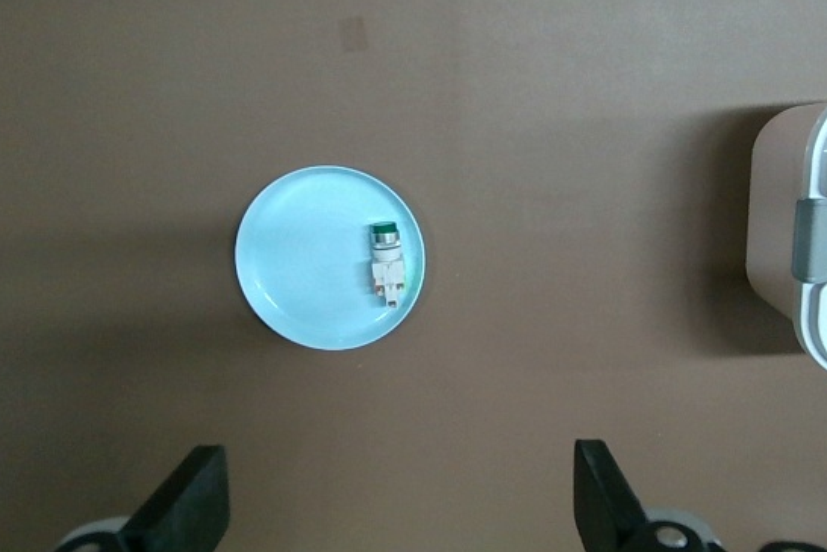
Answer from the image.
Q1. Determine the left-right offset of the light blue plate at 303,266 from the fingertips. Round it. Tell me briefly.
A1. 0.13 m to the left or so.

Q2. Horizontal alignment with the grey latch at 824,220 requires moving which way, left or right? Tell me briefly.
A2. The answer is right.

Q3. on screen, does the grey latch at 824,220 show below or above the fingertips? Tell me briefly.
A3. In the picture, the grey latch at 824,220 is above the fingertips.

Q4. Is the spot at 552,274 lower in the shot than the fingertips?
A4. No.

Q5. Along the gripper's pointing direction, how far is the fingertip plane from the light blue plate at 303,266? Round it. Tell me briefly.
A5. About 0.42 m along the axis.

